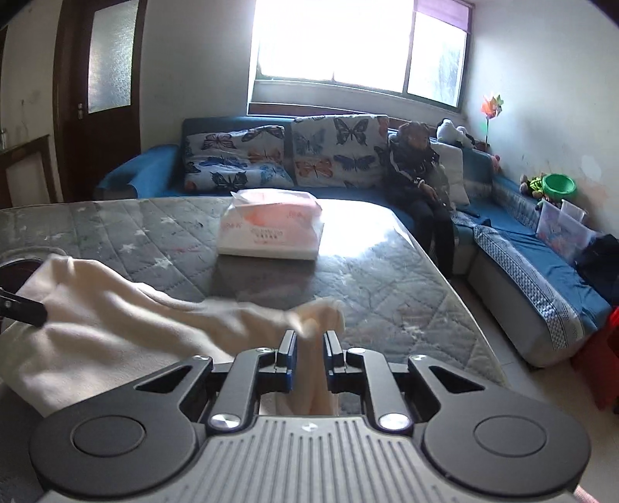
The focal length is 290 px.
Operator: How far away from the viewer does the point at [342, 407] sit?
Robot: About 17.2 cm
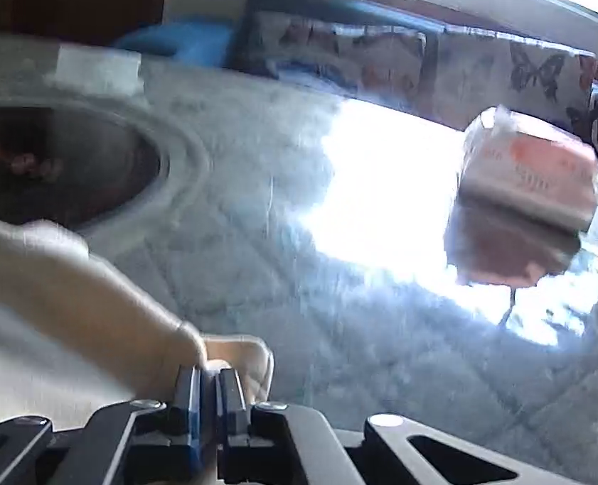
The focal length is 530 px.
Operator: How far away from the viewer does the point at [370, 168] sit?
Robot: About 41.8 cm
